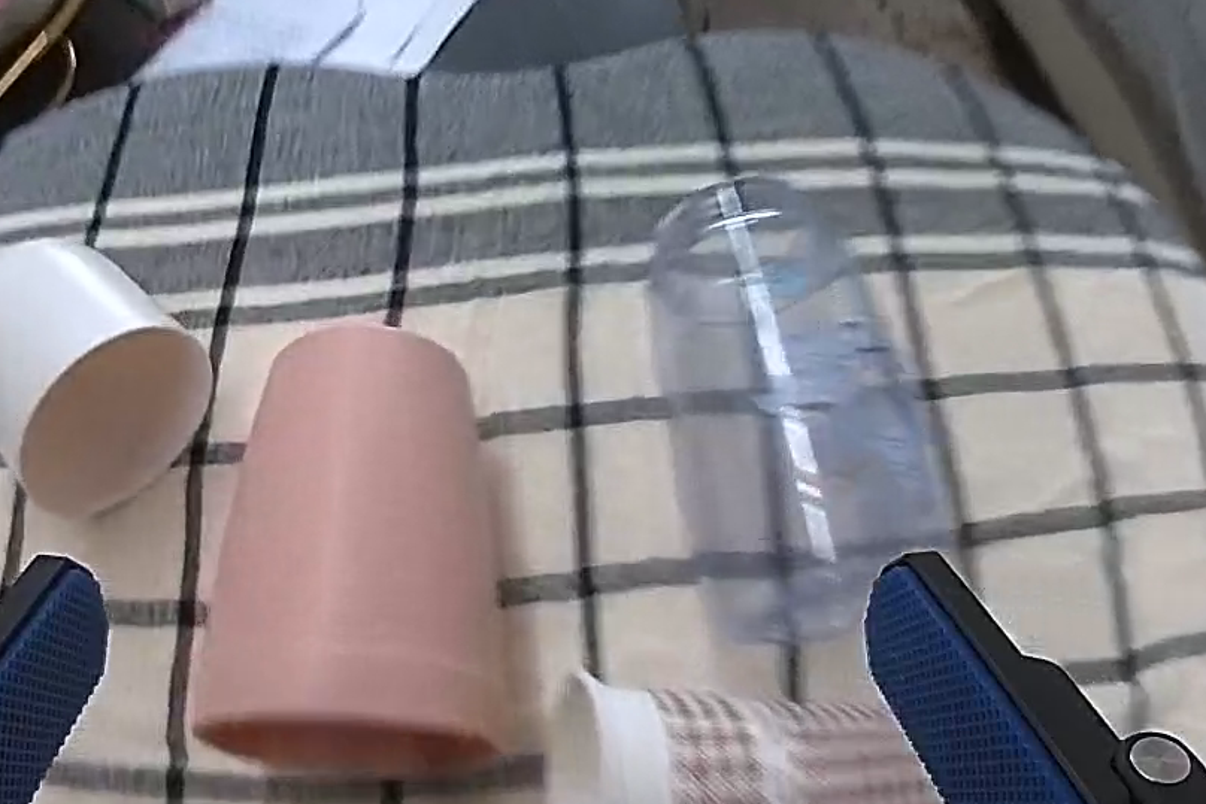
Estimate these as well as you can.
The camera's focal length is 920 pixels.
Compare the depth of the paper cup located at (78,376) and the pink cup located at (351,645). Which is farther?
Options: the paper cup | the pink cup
the paper cup
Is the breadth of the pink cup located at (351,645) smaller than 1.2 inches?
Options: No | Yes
No
